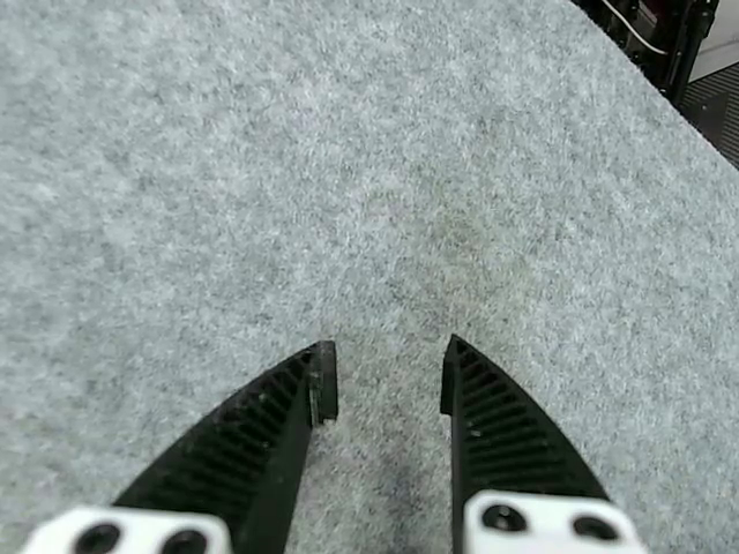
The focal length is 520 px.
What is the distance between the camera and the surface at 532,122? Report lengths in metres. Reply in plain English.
The camera sees the surface at 532,122 at a depth of 0.190 m.

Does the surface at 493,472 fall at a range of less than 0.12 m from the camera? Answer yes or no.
yes

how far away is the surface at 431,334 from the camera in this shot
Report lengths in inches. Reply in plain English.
Seen from the camera, the surface at 431,334 lies at a depth of 6.4 in.

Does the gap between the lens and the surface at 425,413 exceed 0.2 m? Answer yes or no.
no

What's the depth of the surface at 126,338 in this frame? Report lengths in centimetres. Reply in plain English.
The surface at 126,338 sits 13.0 cm from the camera.

